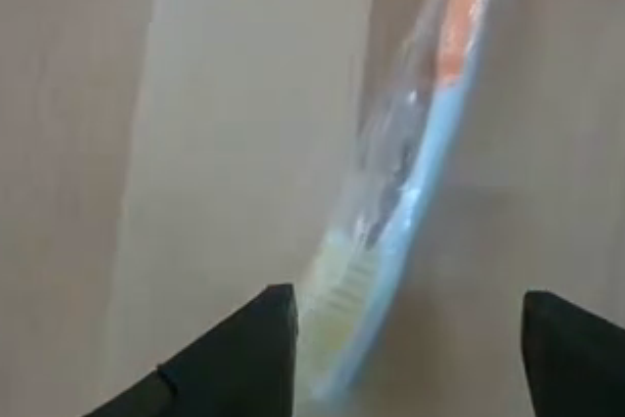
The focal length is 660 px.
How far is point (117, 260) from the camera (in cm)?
12.6
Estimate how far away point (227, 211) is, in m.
0.131
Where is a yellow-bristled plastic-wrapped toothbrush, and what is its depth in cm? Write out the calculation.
Pixel: (348, 287)
Opposite edges: (389, 91), (459, 120)
Size in the image = sqrt((459 - 389)^2 + (120 - 91)^2) = 76 px
True size ≈ 1.6 cm
Depth = focal length * true size / size in the image = 660 * 1.6 / 76 = 13.9 cm
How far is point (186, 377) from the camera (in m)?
0.074
